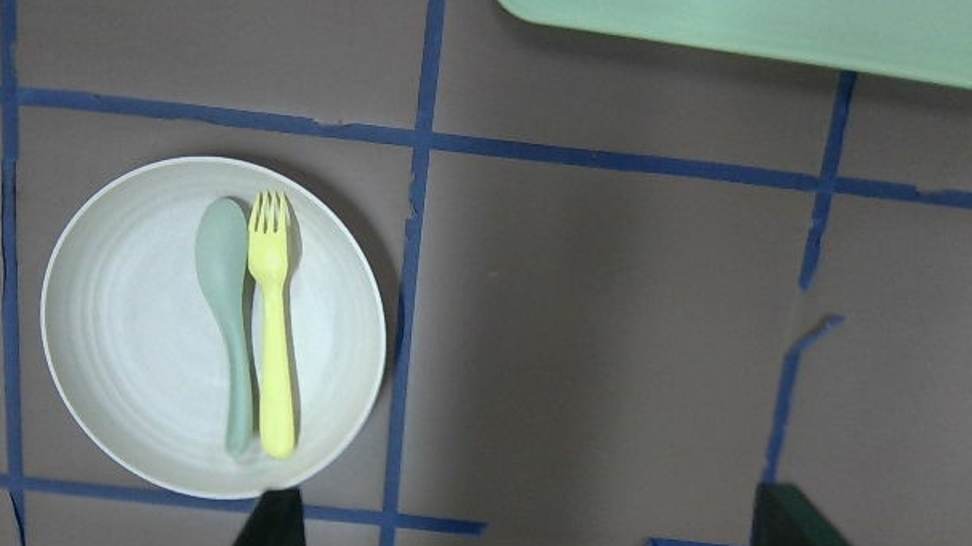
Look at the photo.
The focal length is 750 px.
whats the distance gripper tips -> the fork at [269, 218]
Tell me briefly.
roughly 311 mm
